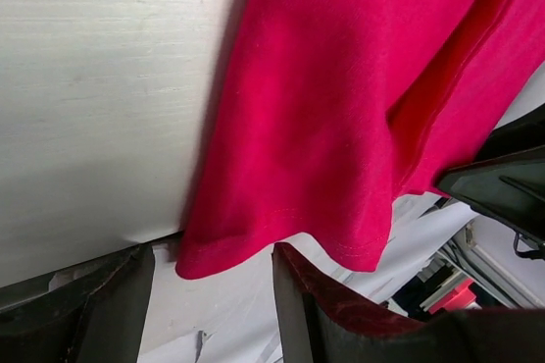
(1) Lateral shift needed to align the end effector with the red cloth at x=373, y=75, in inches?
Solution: Right by 1.8 inches
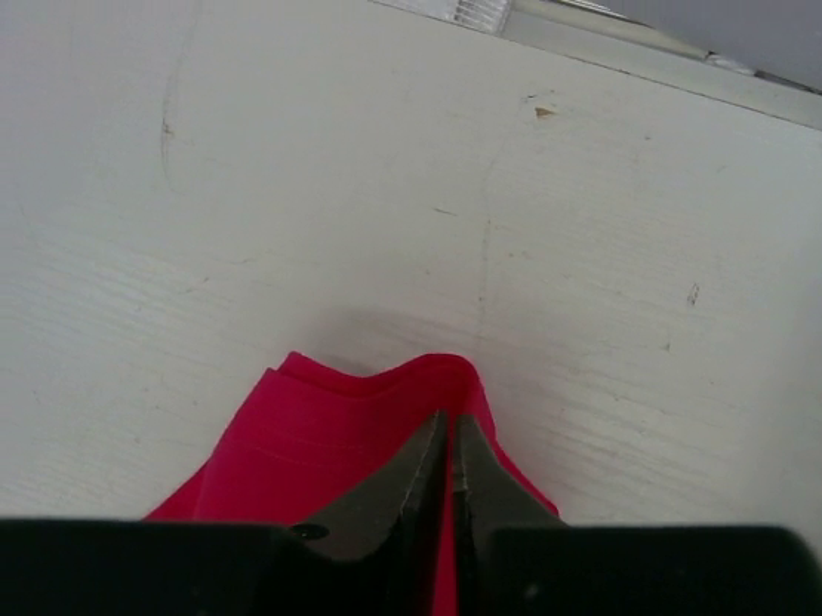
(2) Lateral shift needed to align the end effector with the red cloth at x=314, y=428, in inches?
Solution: Left by 1.7 inches
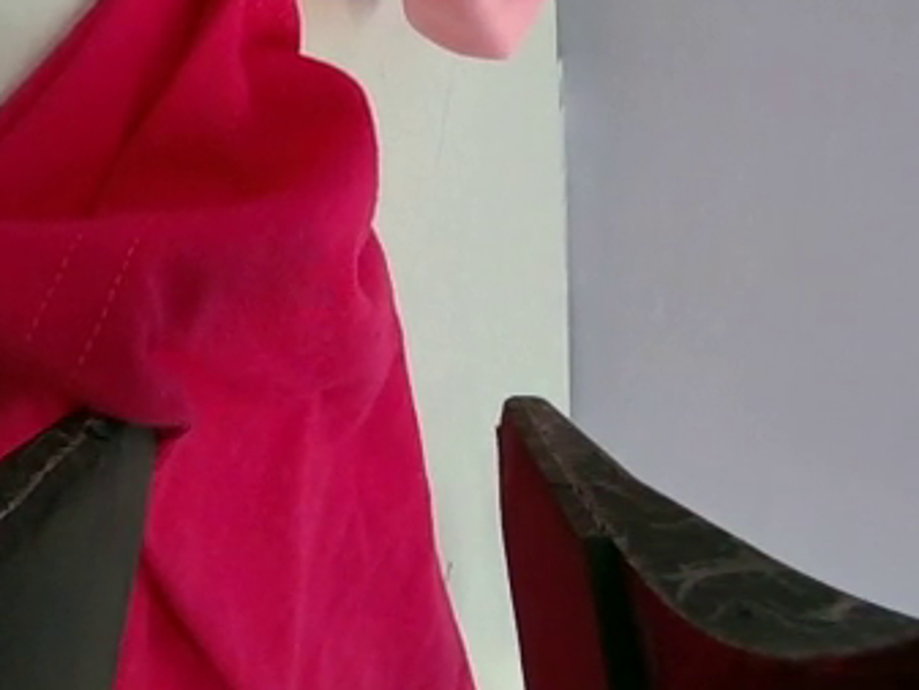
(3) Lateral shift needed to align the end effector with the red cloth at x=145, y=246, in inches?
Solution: Left by 1.0 inches
